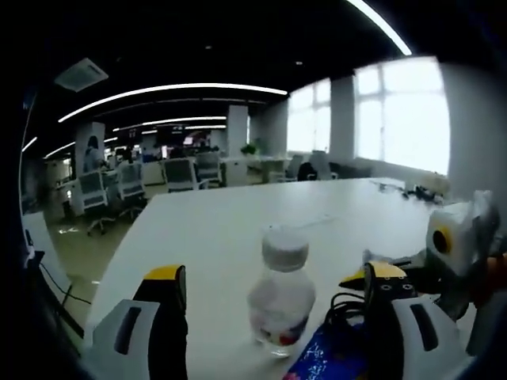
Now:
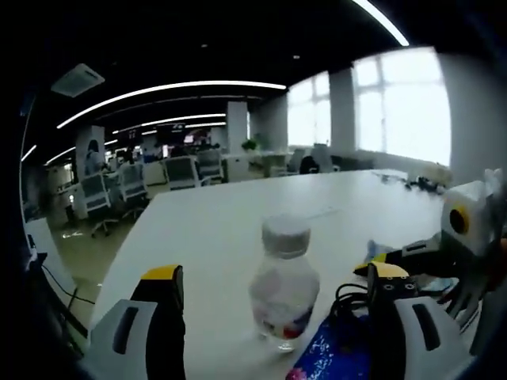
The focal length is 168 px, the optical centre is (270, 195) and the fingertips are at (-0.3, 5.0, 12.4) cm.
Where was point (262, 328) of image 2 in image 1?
[259, 335]
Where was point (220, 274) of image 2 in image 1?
[218, 278]
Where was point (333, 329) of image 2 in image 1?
[328, 337]
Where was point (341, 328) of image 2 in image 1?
[336, 336]
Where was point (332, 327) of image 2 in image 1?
[326, 334]
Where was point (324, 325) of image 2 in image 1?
[318, 333]
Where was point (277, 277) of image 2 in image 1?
[274, 286]
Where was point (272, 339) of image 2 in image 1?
[268, 345]
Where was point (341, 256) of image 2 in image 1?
[338, 265]
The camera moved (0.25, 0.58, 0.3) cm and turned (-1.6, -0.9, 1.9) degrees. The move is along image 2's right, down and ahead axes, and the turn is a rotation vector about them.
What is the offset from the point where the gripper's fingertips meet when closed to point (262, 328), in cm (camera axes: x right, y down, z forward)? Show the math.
Match in image 1: (259, 335)
Lens distortion: too large to triangulate
Depth ≈ 13.1 cm
Right of the camera ≈ -0.8 cm
Down from the camera ≈ 13.6 cm
From the fingertips = (right, down, depth) - fingertips = (-0.8, 13.6, 13.1) - (-0.3, 5.0, 12.4) = (-0.5, 8.6, 0.7) cm
Would closing now pinch that exact spot? no
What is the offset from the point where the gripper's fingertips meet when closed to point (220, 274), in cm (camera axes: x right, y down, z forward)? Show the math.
Match in image 1: (218, 278)
Lens distortion: too large to triangulate
Depth ≈ 28.4 cm
Right of the camera ≈ -9.5 cm
Down from the camera ≈ 15.0 cm
From the fingertips = (right, down, depth) - fingertips = (-9.5, 15.0, 28.4) - (-0.3, 5.0, 12.4) = (-9.2, 10.0, 16.0) cm
Would closing now pinch that exact spot? no
